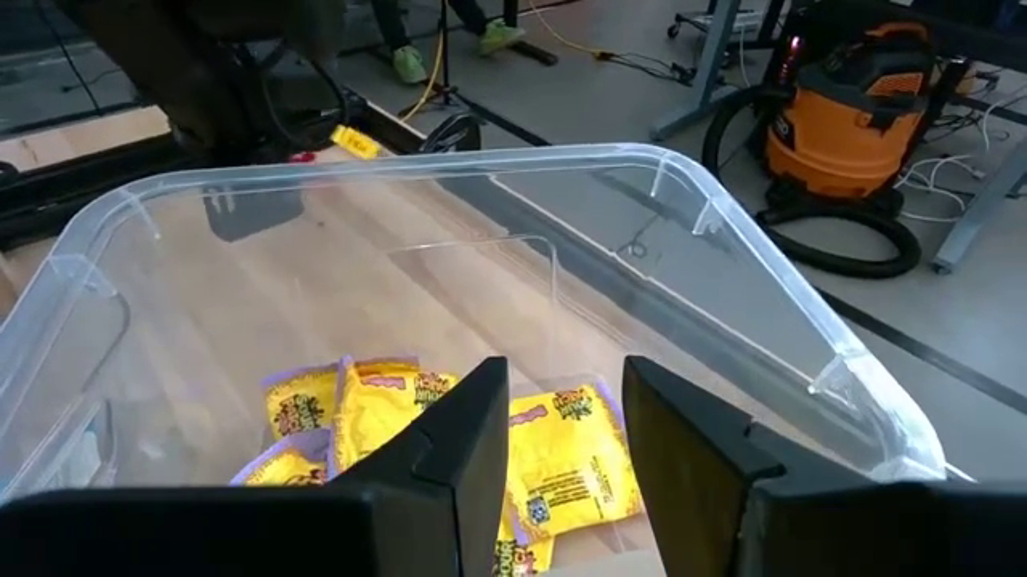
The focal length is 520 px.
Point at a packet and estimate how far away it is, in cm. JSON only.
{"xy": [572, 486], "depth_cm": 26.7}
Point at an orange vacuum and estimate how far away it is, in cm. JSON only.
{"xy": [843, 104], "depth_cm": 173.8}
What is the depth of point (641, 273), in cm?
30.2
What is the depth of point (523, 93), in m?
2.63
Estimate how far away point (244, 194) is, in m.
0.22
